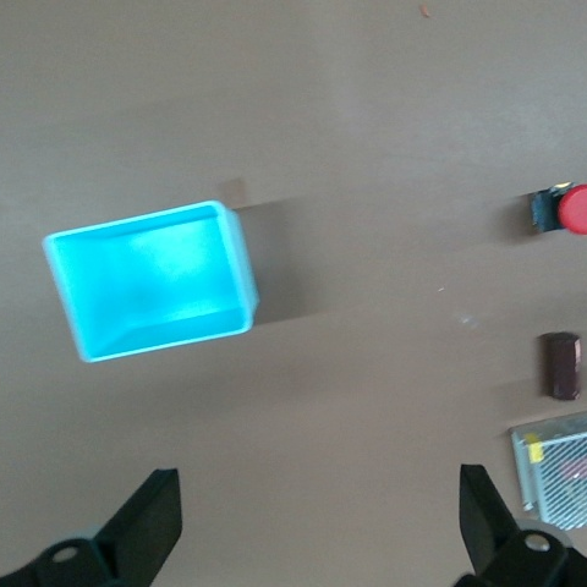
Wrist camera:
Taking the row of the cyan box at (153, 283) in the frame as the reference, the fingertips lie below it.
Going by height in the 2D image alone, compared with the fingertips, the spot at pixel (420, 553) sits lower.
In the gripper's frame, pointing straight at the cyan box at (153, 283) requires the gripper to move up.
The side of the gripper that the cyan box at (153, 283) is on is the left.
